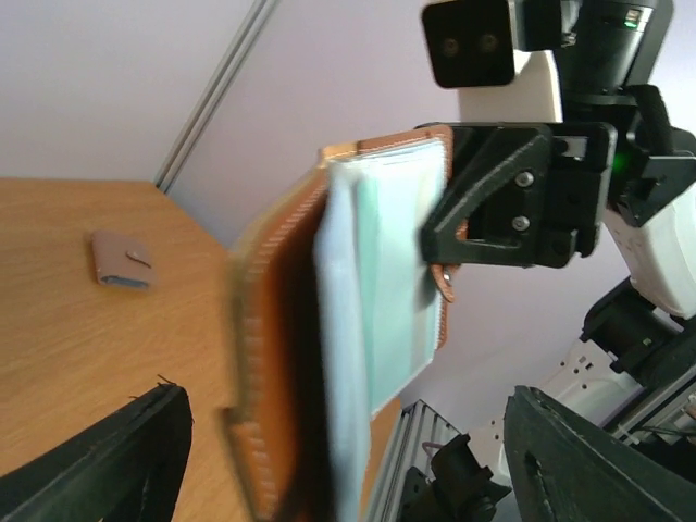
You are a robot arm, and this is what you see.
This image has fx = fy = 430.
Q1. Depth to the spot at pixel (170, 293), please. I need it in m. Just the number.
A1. 0.652

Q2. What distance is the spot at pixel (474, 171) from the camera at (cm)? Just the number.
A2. 17.7

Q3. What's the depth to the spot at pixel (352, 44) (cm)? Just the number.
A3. 78.8

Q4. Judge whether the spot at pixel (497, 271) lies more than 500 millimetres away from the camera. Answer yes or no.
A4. Yes

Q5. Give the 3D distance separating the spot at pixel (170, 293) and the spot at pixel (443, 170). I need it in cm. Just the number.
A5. 58.0

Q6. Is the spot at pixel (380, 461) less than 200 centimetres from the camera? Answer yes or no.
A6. Yes

